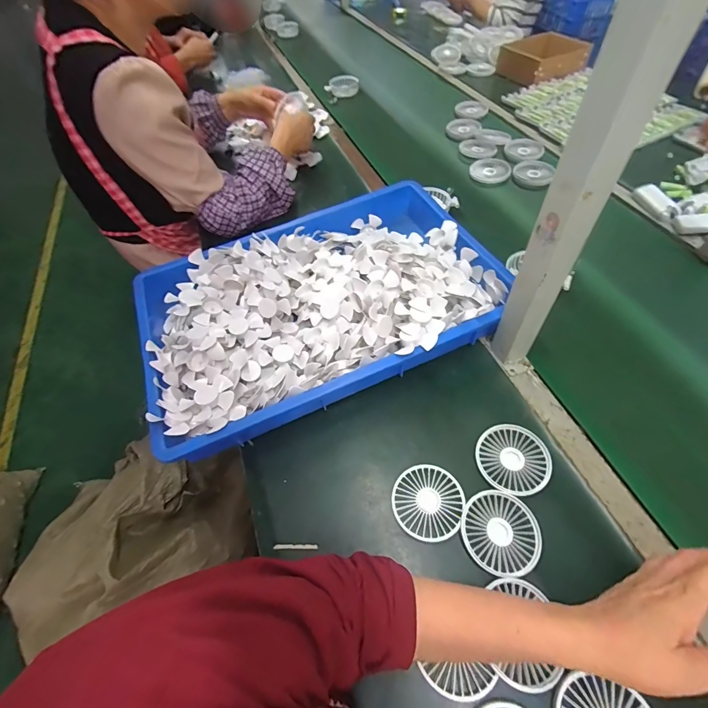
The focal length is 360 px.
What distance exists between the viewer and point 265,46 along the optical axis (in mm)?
1451

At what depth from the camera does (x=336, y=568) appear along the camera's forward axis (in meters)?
0.341

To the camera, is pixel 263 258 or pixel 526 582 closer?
pixel 526 582

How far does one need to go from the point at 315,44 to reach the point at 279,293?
143.1 centimetres

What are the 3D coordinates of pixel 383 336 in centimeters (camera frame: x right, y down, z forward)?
(4.2, -2.6, 51.3)

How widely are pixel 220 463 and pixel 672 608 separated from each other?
106.2 cm

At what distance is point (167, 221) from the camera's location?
0.813 metres

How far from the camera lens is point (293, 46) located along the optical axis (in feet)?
4.772

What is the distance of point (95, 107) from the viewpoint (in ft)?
1.866

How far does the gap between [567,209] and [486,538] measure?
0.364 meters

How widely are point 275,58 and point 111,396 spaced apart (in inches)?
58.84

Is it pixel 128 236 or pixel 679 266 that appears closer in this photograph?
pixel 679 266

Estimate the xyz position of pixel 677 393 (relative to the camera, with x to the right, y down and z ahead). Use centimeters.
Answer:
(47.5, 5.8, 52.8)

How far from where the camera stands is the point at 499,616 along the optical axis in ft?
1.000

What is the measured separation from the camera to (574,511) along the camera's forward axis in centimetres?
41.9

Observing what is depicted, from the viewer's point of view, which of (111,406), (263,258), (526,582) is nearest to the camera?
(526,582)

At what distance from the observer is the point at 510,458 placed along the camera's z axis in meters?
0.467

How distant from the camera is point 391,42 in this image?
1353mm

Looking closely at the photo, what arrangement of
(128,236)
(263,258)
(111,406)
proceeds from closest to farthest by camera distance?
(263,258), (128,236), (111,406)

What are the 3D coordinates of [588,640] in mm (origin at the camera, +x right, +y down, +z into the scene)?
(181, 222, 278)

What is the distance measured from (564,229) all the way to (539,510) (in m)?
0.319

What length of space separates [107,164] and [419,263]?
618mm

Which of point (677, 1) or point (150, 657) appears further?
point (677, 1)
